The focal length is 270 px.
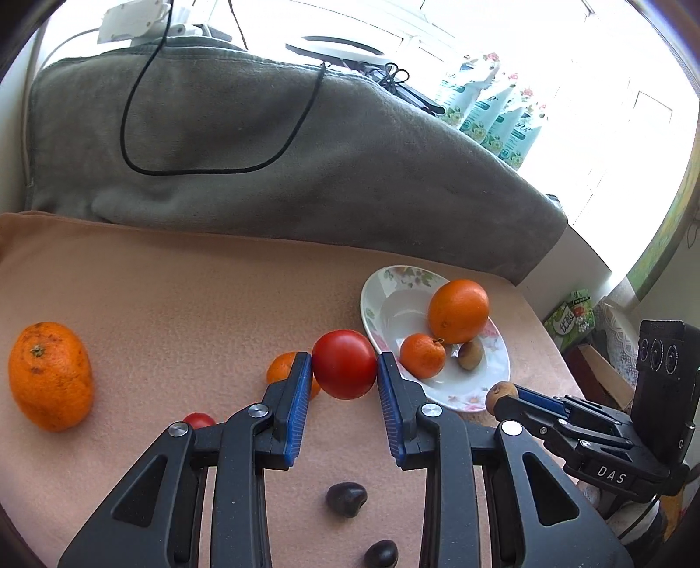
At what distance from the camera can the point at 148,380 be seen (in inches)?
5.49

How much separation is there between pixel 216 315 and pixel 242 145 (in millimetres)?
146

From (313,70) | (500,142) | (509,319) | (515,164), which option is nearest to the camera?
(313,70)

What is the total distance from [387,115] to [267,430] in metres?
0.250

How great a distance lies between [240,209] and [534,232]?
442 millimetres

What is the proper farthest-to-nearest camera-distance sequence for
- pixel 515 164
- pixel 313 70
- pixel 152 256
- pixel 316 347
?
1. pixel 515 164
2. pixel 152 256
3. pixel 313 70
4. pixel 316 347

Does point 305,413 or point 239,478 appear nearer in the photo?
point 239,478

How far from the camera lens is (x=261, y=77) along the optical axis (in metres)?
0.160

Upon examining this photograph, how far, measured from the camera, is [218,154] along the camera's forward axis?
0.639 feet

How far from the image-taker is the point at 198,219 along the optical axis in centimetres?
22.2

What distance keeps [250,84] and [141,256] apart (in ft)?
0.606

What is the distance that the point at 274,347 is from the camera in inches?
7.93

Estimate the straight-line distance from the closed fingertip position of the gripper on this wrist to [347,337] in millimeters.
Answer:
20

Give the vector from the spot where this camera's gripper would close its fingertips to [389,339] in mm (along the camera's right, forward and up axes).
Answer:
(40, 105, -9)

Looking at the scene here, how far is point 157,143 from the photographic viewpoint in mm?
165

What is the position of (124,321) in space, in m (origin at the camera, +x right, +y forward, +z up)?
(-0.173, 0.157, -0.025)

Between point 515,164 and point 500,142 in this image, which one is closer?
point 500,142

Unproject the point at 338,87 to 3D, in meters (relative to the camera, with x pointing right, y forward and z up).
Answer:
(-0.006, 0.187, 0.178)

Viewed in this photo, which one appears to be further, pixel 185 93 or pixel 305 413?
pixel 185 93

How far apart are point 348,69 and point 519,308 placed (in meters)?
0.517

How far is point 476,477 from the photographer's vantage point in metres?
0.162

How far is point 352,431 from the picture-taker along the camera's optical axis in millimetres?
174

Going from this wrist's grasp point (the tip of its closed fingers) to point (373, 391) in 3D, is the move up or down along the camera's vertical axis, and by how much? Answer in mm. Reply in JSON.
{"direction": "down", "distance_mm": 47}

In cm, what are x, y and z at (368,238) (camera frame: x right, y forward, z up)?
(2.7, 30.4, 6.0)

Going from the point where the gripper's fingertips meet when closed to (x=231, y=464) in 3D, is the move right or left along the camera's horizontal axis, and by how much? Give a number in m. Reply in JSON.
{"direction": "left", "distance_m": 0.028}

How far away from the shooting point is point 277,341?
8.12 inches

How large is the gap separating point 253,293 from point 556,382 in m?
0.433
